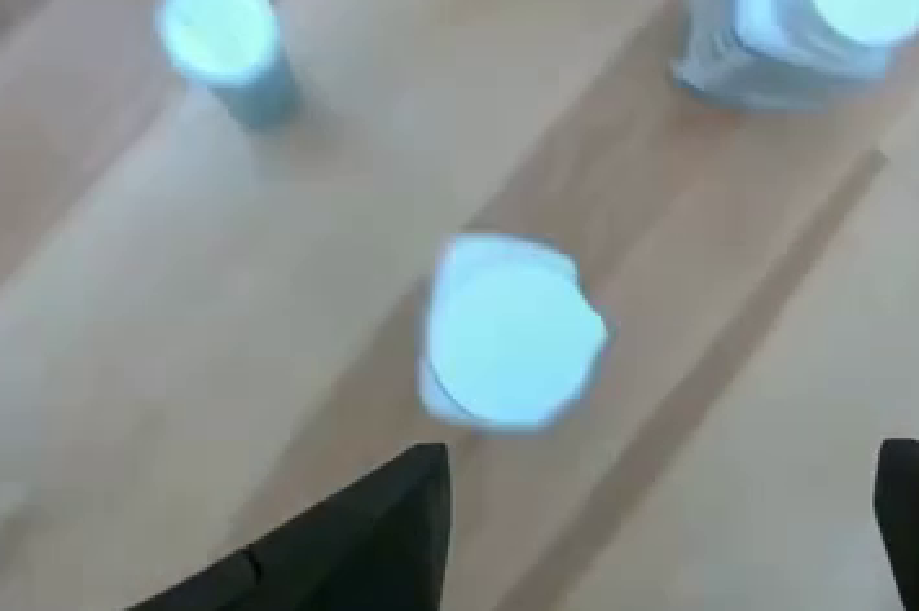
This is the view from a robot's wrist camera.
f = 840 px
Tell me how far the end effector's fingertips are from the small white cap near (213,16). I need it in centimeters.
16 cm.
